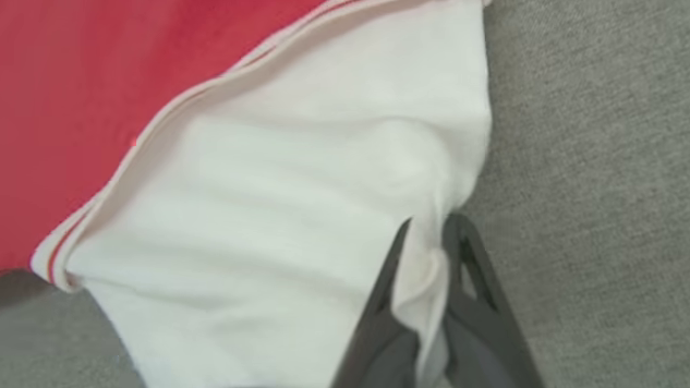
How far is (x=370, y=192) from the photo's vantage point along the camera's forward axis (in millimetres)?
146

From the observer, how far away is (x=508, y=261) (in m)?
0.144

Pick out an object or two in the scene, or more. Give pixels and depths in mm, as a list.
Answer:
- white cloth (285, 178): 163 mm

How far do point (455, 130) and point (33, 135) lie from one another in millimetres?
195

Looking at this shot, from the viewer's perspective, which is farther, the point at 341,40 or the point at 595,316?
the point at 341,40

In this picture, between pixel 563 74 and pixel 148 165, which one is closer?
pixel 563 74

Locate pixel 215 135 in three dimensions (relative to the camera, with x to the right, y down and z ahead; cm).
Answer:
(-4.1, -1.9, 18.0)

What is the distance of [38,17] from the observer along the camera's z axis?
0.256 m

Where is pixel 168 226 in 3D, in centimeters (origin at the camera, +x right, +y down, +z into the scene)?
(-5.5, 1.0, 18.0)

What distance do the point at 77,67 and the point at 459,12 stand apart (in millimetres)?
165

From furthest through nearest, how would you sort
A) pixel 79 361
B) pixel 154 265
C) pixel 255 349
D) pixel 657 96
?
pixel 79 361 → pixel 154 265 → pixel 255 349 → pixel 657 96

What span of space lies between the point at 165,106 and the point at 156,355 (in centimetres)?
8.0

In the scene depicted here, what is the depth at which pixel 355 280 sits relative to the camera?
0.143 m

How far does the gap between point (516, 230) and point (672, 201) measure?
4.0 centimetres

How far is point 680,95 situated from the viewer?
0.416ft

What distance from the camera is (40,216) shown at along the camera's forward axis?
0.243 meters

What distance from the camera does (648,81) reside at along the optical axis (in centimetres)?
13.1

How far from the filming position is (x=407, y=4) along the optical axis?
0.160 meters
